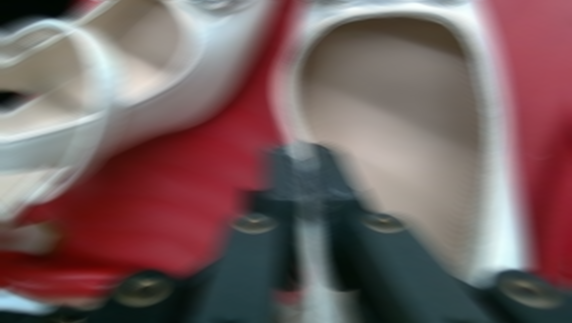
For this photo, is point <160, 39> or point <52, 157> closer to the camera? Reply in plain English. Point <52, 157> is closest.
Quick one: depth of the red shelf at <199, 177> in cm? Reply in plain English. It's roughly 17.0 cm from the lens.
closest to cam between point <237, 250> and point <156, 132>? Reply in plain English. Should be point <237, 250>.
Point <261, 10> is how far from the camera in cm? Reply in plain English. Somewhere near 14.5 cm.
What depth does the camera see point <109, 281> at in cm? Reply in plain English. About 15.9 cm.
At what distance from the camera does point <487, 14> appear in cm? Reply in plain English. Depth: 14.2 cm.
